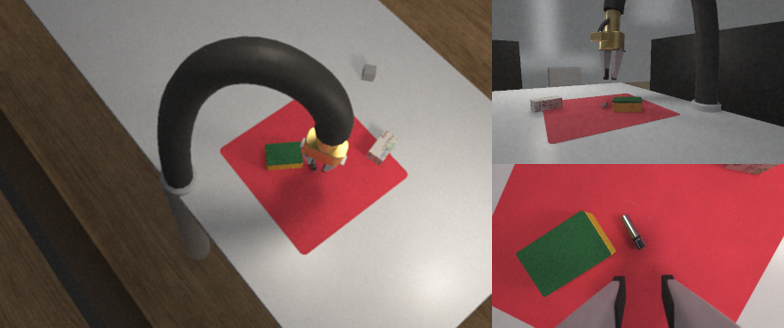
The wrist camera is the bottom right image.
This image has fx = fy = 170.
how far to strafe and how far to raise or lower to aim at the battery
In centimeters, please. Left 1.1cm and up 3.1cm
If the jaws kept going straight ahead, would they pass within 3.8cm of the sponge at x=565, y=252? (yes/no) No
How far does the TCP still need to travel forward to reach the level of the battery? In centimeters, please. Roughly 7.7cm
remaining TCP advance to the sponge at x=565, y=252? In centimeters, please. Roughly 5.2cm
